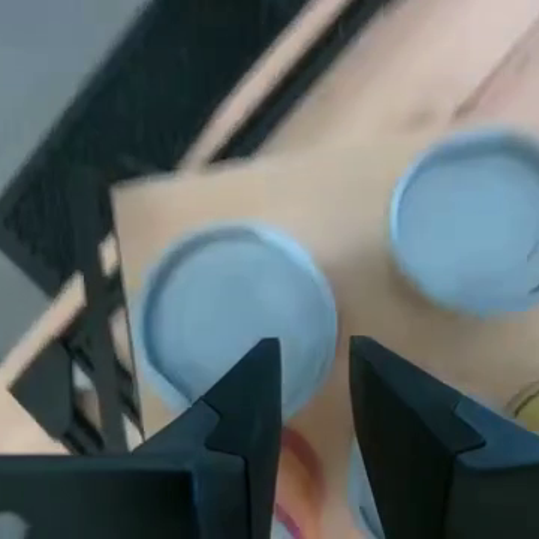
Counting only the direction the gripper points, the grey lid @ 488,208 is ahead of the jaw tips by 0.07m.
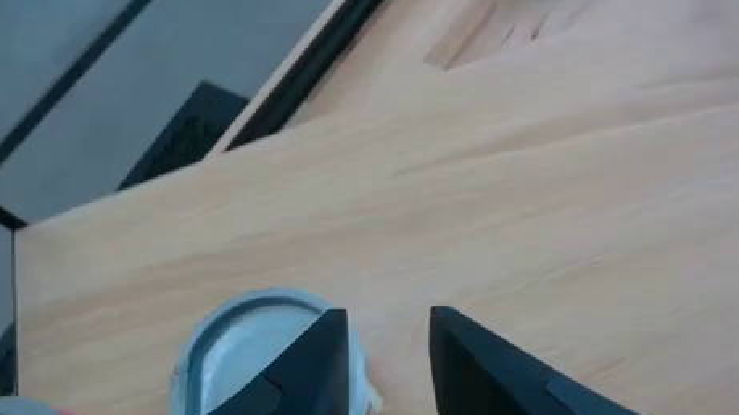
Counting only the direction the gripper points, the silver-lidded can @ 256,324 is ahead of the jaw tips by 0.06m.
